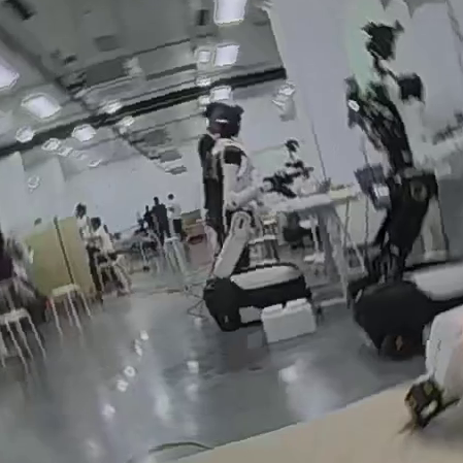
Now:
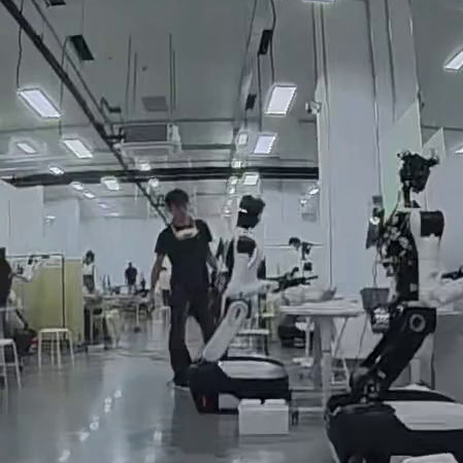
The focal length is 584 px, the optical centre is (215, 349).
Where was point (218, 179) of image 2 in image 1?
[188, 102]
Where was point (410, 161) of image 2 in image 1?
[375, 32]
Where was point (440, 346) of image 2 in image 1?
[447, 210]
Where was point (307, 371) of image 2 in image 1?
[321, 266]
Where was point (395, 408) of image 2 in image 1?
[416, 281]
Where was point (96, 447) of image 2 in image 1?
[136, 391]
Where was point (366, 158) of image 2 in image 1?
[330, 43]
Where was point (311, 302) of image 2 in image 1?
[309, 196]
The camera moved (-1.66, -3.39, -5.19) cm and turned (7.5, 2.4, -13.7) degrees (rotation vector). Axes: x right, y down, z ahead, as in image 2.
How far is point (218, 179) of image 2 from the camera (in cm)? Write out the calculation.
Match in image 1: (188, 102)
Lens distortion: too large to triangulate
Estimated depth ~ 695.7 cm
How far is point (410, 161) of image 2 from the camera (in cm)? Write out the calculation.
Match in image 1: (375, 32)
Lens distortion: too large to triangulate
Estimated depth ~ 259.2 cm
